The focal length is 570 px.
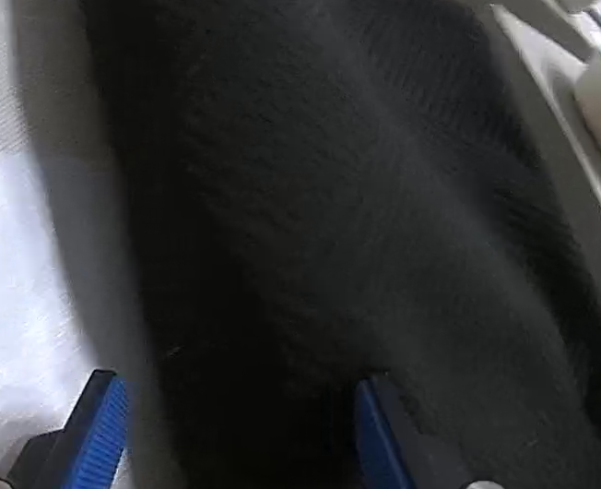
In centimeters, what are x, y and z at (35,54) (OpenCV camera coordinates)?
(-10.2, -7.4, 19.4)

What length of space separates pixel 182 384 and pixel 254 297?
0.031 meters

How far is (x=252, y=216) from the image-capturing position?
140mm

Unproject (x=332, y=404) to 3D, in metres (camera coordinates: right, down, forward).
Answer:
(0.008, 0.036, 0.125)

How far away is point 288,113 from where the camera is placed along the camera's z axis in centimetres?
15.3

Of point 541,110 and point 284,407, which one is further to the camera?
point 541,110

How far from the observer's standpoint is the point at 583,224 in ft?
1.233

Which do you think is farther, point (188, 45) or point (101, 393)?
point (188, 45)

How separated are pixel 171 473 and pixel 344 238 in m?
0.086

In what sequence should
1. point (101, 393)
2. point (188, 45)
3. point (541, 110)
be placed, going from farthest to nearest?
point (541, 110) → point (188, 45) → point (101, 393)

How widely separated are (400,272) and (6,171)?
0.419 feet

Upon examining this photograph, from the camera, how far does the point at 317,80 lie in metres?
0.163

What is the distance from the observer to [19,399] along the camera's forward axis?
13.9 centimetres

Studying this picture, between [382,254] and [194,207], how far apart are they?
5.3 cm

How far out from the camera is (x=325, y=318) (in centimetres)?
13.4

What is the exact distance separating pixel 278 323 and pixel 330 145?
0.177 ft

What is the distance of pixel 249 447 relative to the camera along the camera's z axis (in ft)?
0.417

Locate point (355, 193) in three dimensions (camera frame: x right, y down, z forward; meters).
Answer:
(0.015, -0.014, 0.155)

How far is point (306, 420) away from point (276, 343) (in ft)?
0.063

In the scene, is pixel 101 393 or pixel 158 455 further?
pixel 158 455

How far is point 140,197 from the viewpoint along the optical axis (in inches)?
5.99

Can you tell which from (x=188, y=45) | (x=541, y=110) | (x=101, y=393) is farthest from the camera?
(x=541, y=110)

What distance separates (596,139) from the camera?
1.382 feet
